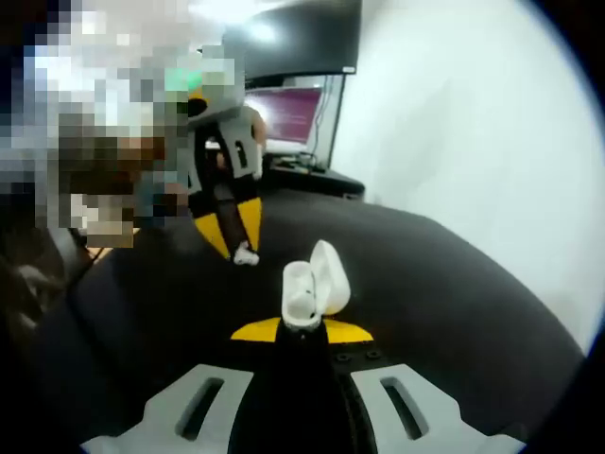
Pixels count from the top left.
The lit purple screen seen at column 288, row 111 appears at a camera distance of 23.1 inches.
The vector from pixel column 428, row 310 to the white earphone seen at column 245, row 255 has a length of 7.1 inches.
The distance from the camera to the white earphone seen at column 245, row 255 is 6.8 inches.
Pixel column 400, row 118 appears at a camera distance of 32.3 inches.
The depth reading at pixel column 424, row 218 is 23.5 inches.
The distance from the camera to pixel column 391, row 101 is 35.1 inches.
